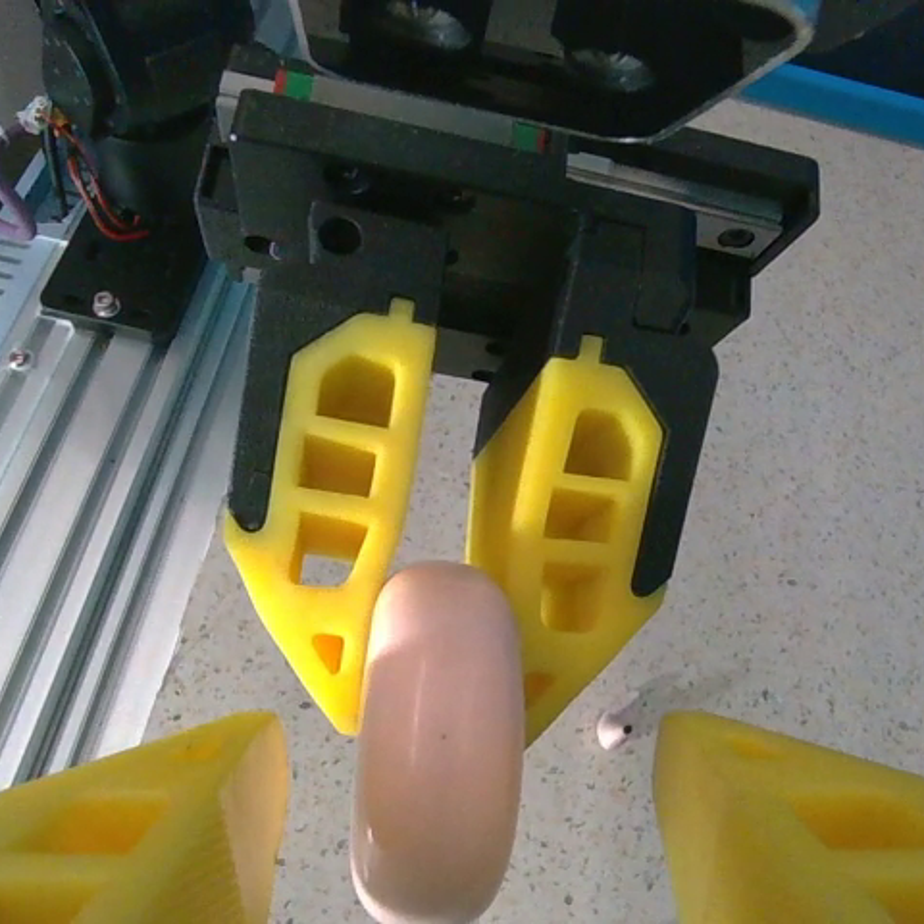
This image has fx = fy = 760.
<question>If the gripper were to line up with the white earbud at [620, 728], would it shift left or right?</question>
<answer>right</answer>
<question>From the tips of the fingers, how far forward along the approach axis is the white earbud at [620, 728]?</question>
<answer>roughly 18.8 centimetres</answer>
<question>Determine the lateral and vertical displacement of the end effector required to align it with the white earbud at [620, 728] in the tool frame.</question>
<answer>7.2 centimetres right, 18.6 centimetres down</answer>
